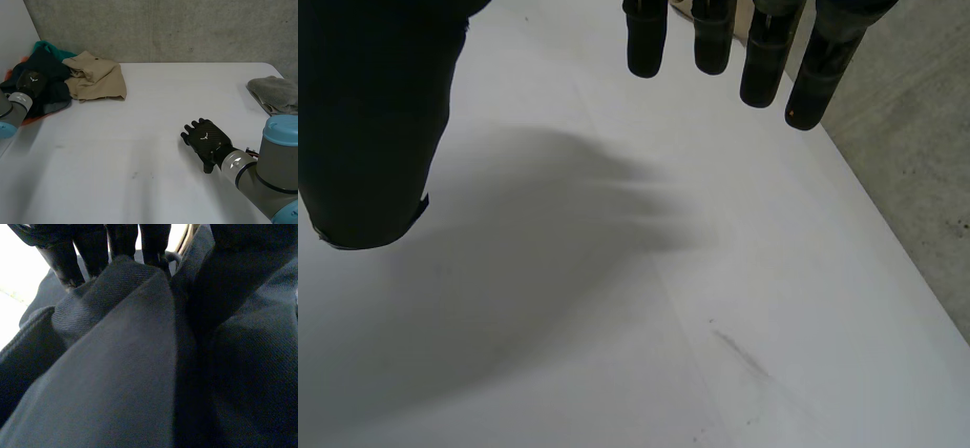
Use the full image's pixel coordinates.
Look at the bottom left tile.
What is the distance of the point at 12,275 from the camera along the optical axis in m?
0.407

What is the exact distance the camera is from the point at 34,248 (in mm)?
407

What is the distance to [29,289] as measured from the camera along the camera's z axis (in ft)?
1.379

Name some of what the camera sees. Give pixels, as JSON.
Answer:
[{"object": "dark garment", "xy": [121, 364]}]

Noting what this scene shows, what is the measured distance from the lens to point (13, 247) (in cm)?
39.7
